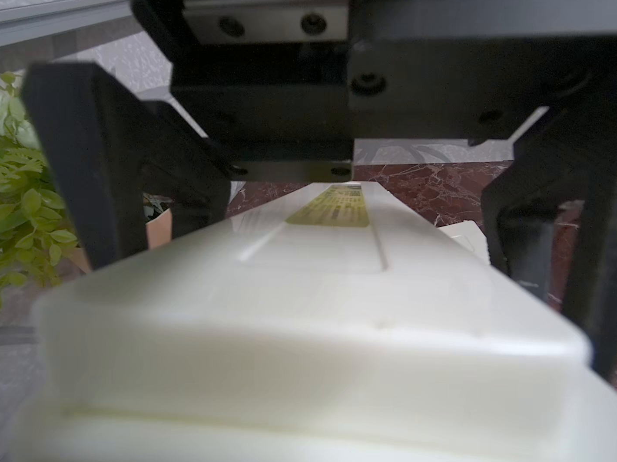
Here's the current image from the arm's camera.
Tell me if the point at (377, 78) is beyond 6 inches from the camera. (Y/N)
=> N
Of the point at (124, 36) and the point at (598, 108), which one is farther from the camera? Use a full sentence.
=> Of the point at (598, 108) and the point at (124, 36), the one sitting further away is the point at (124, 36).
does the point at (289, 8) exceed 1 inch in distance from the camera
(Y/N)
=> Y
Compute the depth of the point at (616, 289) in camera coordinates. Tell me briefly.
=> The depth of the point at (616, 289) is 2 inches.
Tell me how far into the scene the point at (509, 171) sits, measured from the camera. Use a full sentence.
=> As far as I can tell, the point at (509, 171) is 3 inches from the camera.
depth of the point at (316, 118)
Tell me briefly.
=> The point at (316, 118) is at a depth of 4 inches.
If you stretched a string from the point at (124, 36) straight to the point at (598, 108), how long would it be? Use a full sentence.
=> The 3D distance between the point at (124, 36) and the point at (598, 108) comes to 26 inches.
